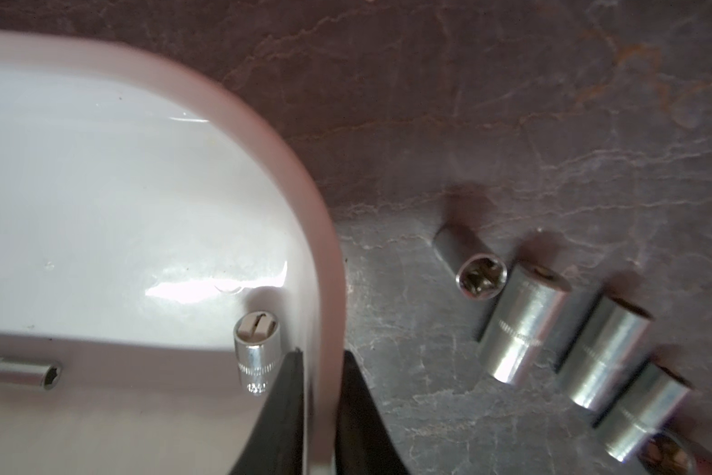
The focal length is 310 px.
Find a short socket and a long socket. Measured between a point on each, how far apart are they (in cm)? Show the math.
Short socket: at (257, 355), depth ~ 12.5 cm
Long socket: at (4, 371), depth ~ 14.0 cm
Gap across the image ~ 11.9 cm
Depth gap = 14.0 - 12.5 = 1.5 cm
Distance = sqrt(gap across the image**2 + depth gap**2) = sqrt(11.9**2 + 1.5**2) = 12.0 cm
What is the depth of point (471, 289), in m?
0.113
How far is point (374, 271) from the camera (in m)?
0.137
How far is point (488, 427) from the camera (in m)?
0.164
